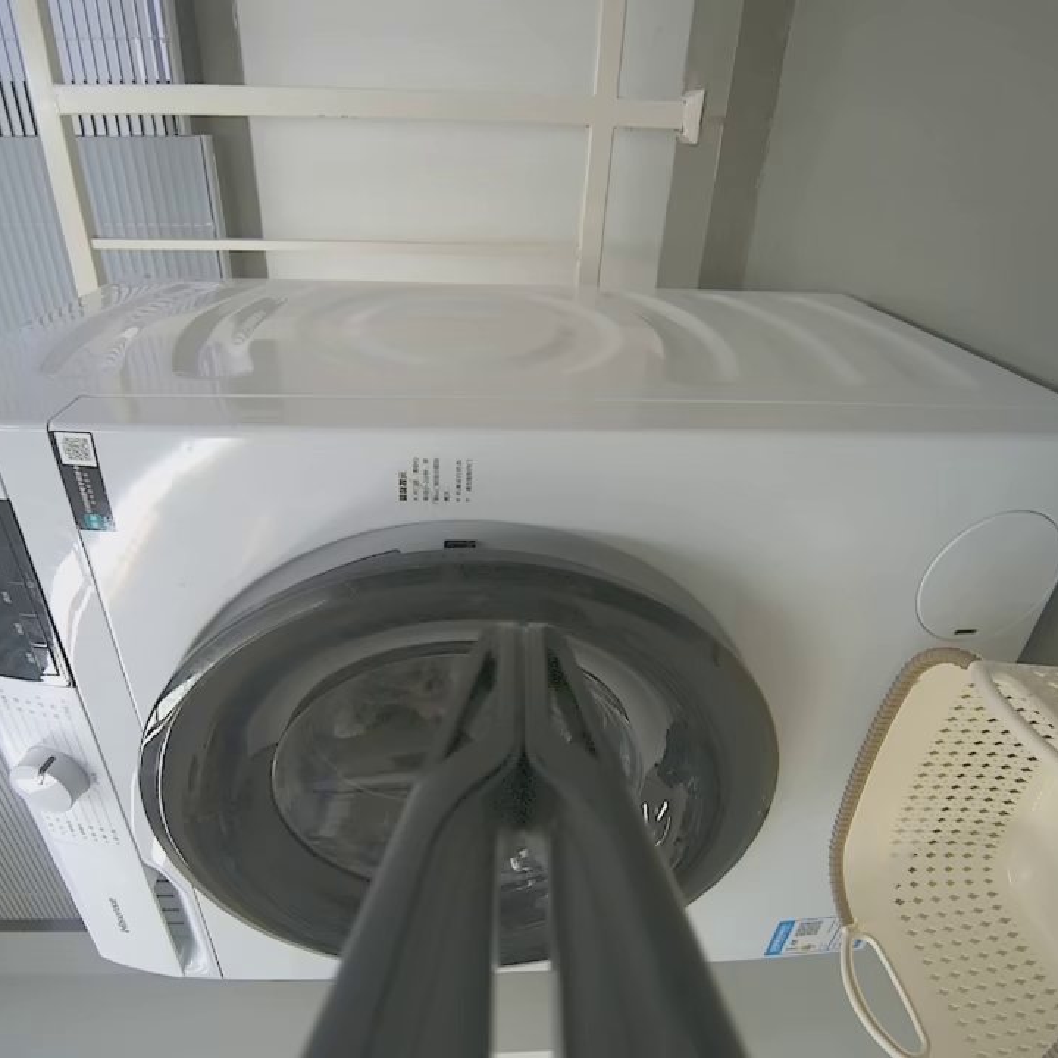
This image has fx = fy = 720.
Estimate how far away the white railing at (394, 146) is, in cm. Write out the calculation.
Physical size ≈ 78.9 cm
Endpoints: (41, 146), (612, 146)
Size in pixels = 612 - 41 = 571 px
Distance from the camera = focal length × physical size / size in pixels = 720 × 78.9 / 571 = 99.5 cm
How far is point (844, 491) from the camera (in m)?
0.438
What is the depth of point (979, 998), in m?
0.488
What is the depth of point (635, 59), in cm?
101.0
